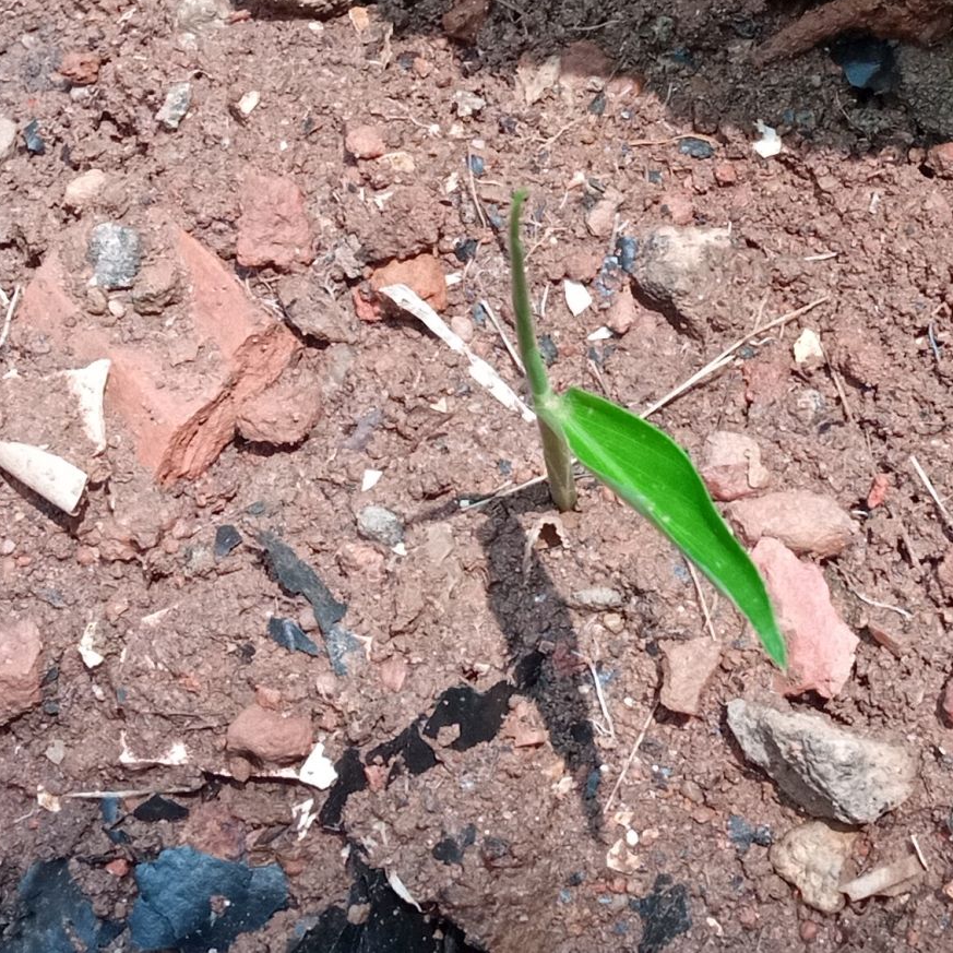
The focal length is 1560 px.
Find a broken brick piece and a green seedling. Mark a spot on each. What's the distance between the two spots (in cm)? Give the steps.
Broken brick piece: pixel (170, 359), depth ≈ 45.1 cm
Green seedling: pixel (634, 466), depth ≈ 36.3 cm
Gap in the image plane ≈ 13.2 cm
Depth gap = 45.1 - 36.3 = 8.8 cm
Straight-line distance = sqrt(gap in the image plane^2 + depth gap^2) = sqrt(13.2^2 + 8.8^2) = 15.9 cm
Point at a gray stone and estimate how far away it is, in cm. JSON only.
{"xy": [823, 762], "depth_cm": 40.0}
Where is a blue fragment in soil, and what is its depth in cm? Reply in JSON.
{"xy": [300, 581], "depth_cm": 43.6}
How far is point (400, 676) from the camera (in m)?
0.43
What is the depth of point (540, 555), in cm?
43.8
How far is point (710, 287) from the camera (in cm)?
46.4
